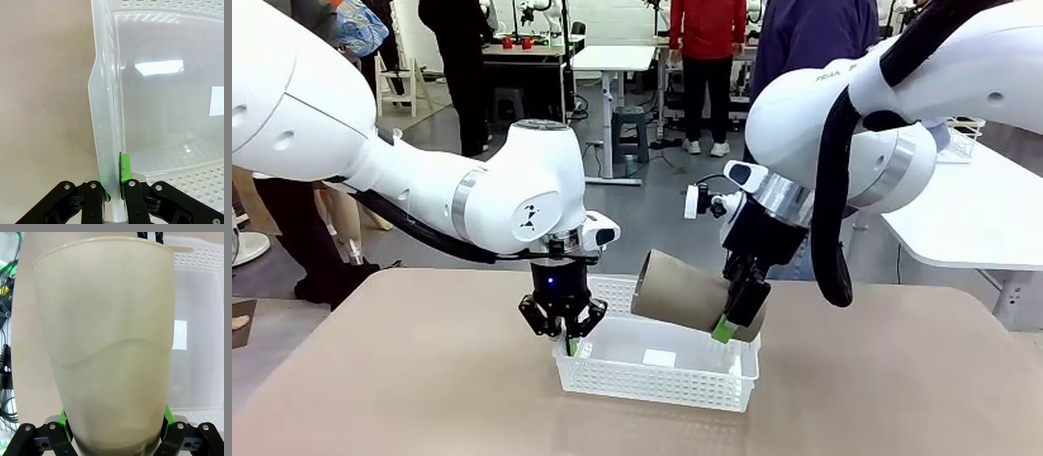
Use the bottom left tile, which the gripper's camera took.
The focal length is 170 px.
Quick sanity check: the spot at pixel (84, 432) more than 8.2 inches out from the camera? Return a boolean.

False

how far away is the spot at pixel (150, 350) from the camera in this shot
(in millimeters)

I'd say 74 millimeters.

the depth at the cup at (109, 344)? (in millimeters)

68 millimeters from the camera.

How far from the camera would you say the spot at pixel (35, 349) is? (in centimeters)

Looks like 32 centimeters.

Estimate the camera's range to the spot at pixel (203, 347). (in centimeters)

It's about 26 centimeters away.

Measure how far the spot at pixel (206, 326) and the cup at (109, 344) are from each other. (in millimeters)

Looks like 259 millimeters.

